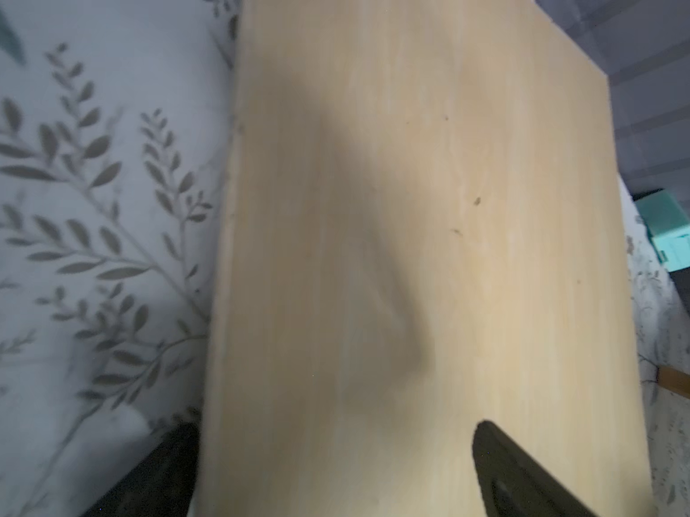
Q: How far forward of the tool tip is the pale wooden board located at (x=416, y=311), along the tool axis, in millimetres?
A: Roughly 38 mm.
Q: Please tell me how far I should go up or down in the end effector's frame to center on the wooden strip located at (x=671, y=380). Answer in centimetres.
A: The gripper should go 15.3 cm down.
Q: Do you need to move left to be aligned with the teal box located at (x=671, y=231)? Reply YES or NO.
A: NO
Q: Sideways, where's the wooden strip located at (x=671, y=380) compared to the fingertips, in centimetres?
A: That's 35.5 cm right.
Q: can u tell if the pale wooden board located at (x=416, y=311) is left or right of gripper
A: Easy: right.
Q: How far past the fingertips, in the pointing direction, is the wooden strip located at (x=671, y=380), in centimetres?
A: Approx. 16.8 cm.
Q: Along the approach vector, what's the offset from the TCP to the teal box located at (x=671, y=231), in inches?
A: Approx. 8.6 in.
